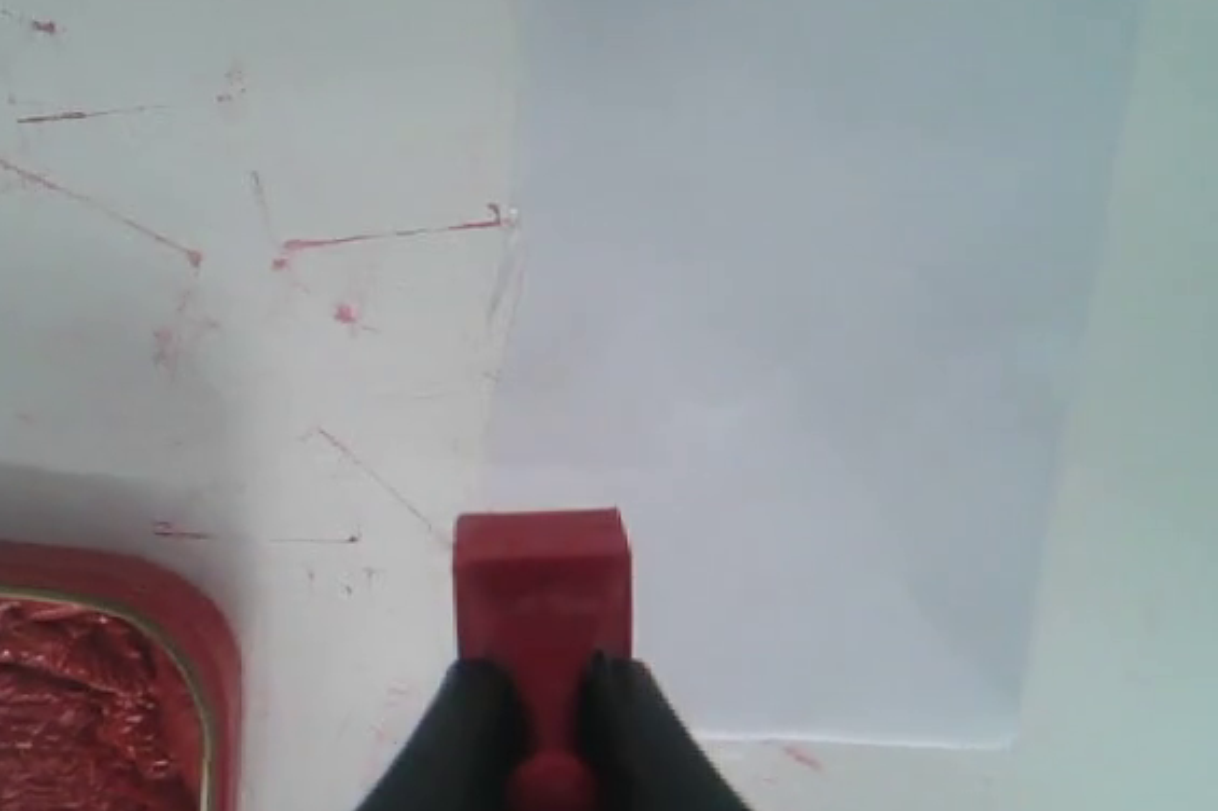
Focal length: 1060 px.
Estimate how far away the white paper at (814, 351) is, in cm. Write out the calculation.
Actual span ≈ 9.8 cm
Edge pixels: (515, 329), (1072, 370)
Span in the image = √((1072 - 515)² + (370 - 329)²) = 559 px
Depth = focal length · actual span / span in the image = 1060 · 9.8 / 559 = 18.6 cm
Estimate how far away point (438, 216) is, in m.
0.182
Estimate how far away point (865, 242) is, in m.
0.182
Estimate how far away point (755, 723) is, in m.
0.208
